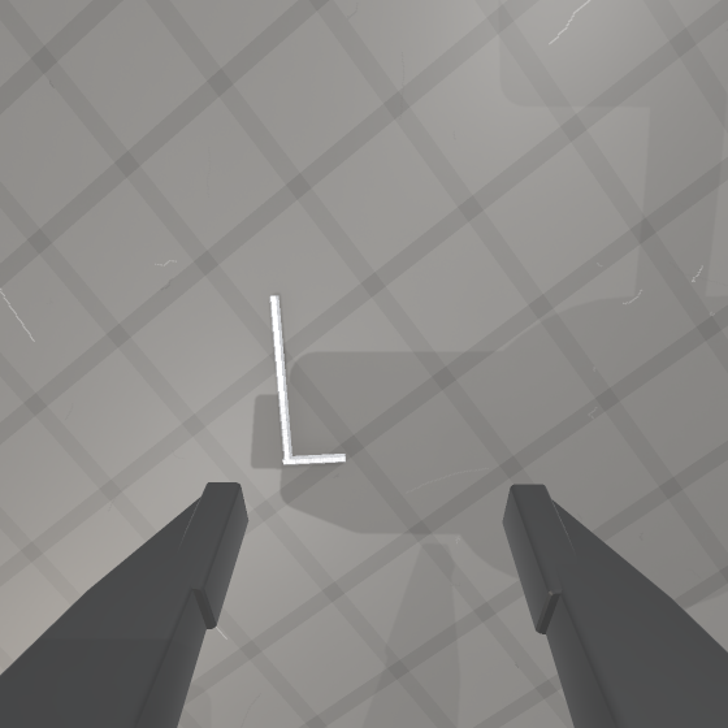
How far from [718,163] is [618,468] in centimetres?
10.1

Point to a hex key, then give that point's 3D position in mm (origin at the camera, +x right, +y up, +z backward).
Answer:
(284, 398), at (-27, -11, -144)

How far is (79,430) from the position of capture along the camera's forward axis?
5.89 inches

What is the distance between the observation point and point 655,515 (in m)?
0.149

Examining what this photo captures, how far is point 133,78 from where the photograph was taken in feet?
0.439

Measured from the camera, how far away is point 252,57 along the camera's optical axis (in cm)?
13.2

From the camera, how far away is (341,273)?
0.140 metres

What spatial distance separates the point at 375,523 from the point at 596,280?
110 mm

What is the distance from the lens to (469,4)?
129 millimetres

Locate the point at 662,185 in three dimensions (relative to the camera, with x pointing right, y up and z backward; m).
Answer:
(0.093, 0.056, -0.135)

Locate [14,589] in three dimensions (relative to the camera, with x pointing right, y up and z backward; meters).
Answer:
(-0.128, -0.083, -0.158)

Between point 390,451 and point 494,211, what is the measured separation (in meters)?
0.086

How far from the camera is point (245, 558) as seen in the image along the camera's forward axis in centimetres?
15.5

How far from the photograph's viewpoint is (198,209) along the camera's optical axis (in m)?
0.139

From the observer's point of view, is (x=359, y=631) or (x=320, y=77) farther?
(x=359, y=631)

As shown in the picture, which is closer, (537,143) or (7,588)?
(537,143)

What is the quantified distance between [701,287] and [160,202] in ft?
0.577
